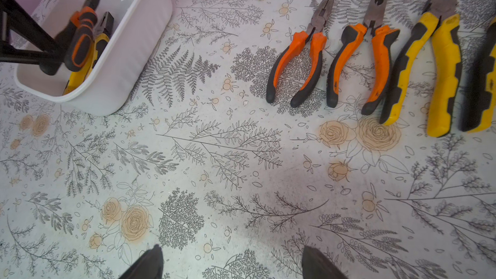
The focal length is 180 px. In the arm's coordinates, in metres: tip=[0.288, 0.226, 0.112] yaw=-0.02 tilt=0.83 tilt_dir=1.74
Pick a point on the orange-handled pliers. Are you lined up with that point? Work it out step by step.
Orange-handled pliers: at (302, 37)
Spot straight below the gripper: (250, 244)
Error right in the picture ≈ 0.072 m
Error up in the picture ≈ 0.215 m
Picture right, in the arm's axes = (cos(yaw), sin(yaw)) = (cos(-0.02), sin(-0.02)) = (1.000, -0.020)
Picture up, in the arm's axes = (-sin(yaw), cos(yaw)) = (0.020, 1.000)
Move = error right × picture right + error up × picture up = 0.072 × (1.000, -0.020) + 0.215 × (0.020, 1.000) = (0.076, 0.214) m
New position = tip + move = (0.288, 0.226) + (0.076, 0.214) = (0.364, 0.440) m
Distance to move = √(0.076² + 0.214²) = 0.227 m
Lined up (within 0.02 m)? 0.227 ≥ 0.02, so no
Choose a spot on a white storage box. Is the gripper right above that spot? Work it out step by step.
White storage box: at (141, 14)
Spot straight below the gripper: (250, 244)
Error right in the picture ≈ -0.134 m
Error up in the picture ≈ 0.270 m
Picture right, in the arm's axes = (cos(yaw), sin(yaw)) = (cos(-0.02), sin(-0.02)) = (1.000, -0.020)
Picture up, in the arm's axes = (-sin(yaw), cos(yaw)) = (0.020, 1.000)
Move = error right × picture right + error up × picture up = -0.134 × (1.000, -0.020) + 0.270 × (0.020, 1.000) = (-0.129, 0.273) m
New position = tip + move = (0.288, 0.226) + (-0.129, 0.273) = (0.159, 0.499) m
Distance to move = √((-0.129)² + 0.273²) = 0.302 m
Lined up (within 0.02 m)? 0.302 ≥ 0.02, so no
